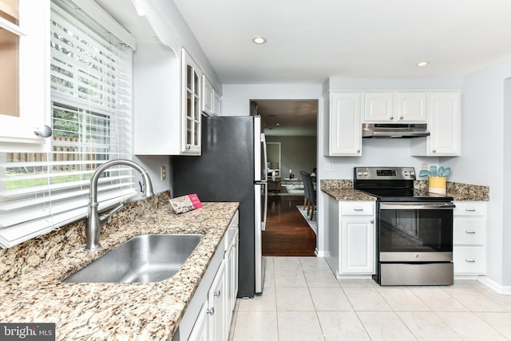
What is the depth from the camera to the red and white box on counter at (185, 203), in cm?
195.2
